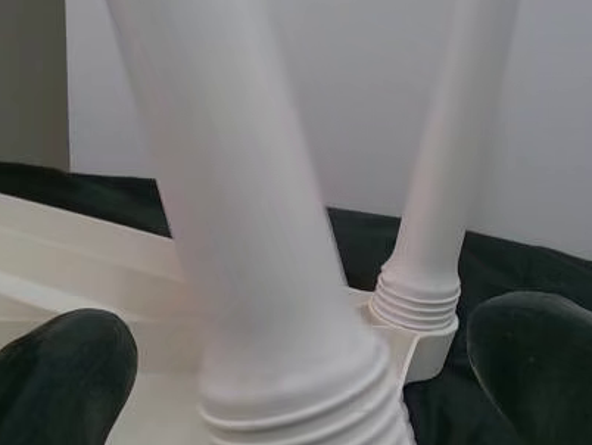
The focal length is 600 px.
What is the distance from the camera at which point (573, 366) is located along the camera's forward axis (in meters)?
0.078

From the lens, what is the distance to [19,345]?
3.04 inches

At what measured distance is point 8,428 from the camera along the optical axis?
0.061 m

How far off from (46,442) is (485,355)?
6.8 cm

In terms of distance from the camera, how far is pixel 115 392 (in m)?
0.084

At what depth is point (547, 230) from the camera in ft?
1.803

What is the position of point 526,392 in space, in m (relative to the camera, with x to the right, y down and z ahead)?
(0.033, 0.024, 0.085)

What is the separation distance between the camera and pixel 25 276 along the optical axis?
0.400m

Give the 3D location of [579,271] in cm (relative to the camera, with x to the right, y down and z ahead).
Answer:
(25.4, 4.5, 54.9)

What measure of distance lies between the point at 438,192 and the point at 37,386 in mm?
286

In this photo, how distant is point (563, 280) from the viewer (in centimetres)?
54.7

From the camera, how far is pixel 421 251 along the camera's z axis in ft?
1.105

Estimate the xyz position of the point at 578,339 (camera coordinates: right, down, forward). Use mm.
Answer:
(37, 16, 80)

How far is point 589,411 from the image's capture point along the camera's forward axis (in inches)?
2.86
